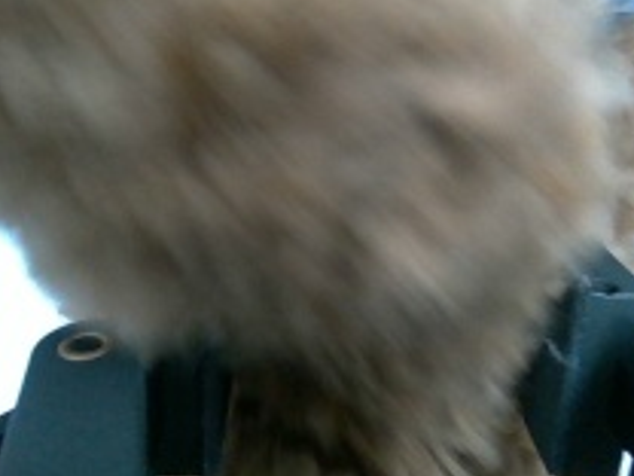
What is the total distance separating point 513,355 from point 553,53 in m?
0.04

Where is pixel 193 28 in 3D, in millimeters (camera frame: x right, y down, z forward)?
(-12, -20, 61)

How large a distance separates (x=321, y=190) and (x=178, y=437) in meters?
0.03

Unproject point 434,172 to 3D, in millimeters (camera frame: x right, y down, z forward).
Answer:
(13, -7, 71)

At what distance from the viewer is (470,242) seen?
7.5 centimetres

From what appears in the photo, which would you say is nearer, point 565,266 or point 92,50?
point 92,50

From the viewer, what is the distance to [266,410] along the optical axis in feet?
0.28

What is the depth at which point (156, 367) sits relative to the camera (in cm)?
7.5

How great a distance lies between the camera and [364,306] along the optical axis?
7.5 cm

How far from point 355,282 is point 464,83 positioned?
2.4 centimetres

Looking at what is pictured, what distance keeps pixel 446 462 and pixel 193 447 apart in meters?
0.03

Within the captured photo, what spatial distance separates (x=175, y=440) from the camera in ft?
0.26

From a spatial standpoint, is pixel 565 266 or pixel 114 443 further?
pixel 565 266

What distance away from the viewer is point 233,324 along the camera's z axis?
0.08 m

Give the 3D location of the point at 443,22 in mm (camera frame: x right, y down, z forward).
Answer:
(13, -22, 67)

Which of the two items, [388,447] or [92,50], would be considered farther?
[388,447]

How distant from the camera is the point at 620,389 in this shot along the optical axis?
0.08 meters

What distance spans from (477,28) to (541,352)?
4.1 cm

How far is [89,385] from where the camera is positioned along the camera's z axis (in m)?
0.07

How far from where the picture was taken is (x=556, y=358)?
0.08 m
